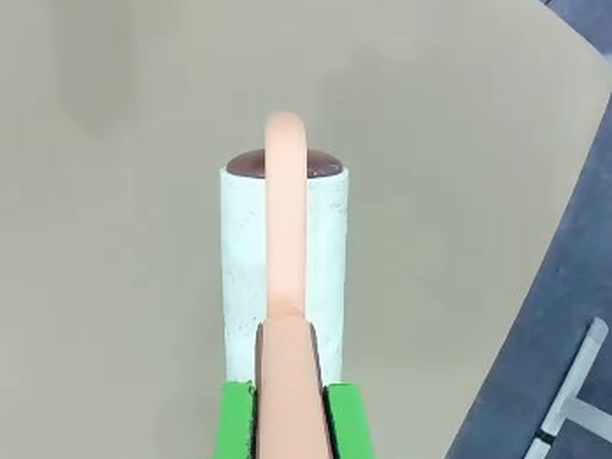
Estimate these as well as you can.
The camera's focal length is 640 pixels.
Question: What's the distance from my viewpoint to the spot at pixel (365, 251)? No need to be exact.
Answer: around 48 cm

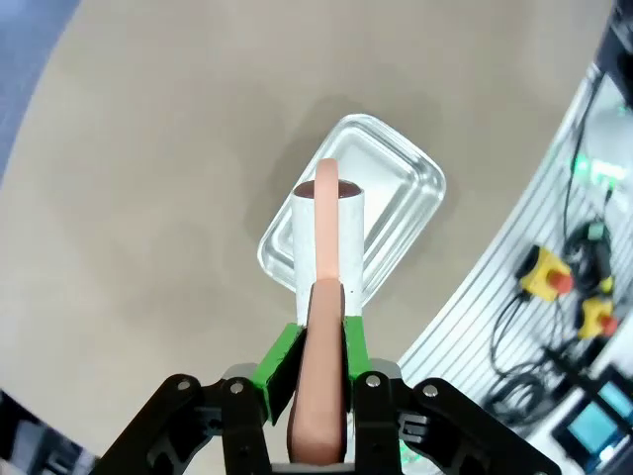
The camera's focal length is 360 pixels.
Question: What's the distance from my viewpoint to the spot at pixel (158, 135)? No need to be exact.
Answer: around 36 cm

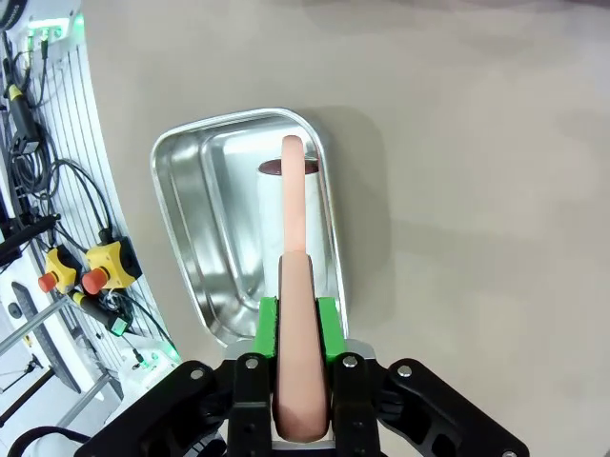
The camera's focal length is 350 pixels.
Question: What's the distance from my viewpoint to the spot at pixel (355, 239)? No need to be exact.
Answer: around 26 cm

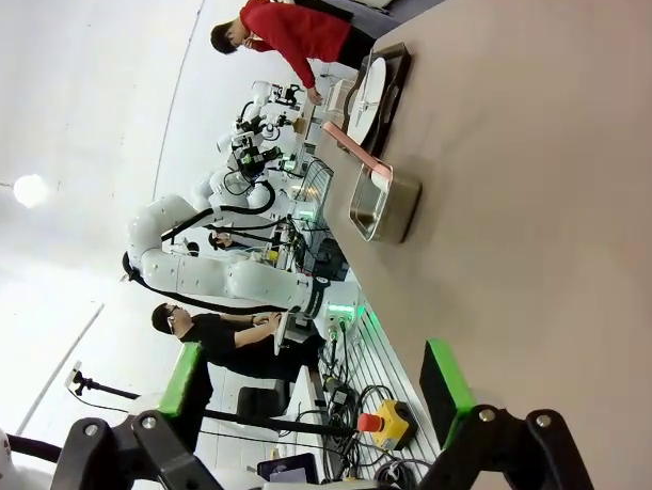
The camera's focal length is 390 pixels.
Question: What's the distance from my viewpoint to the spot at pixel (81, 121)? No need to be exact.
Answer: around 374 cm

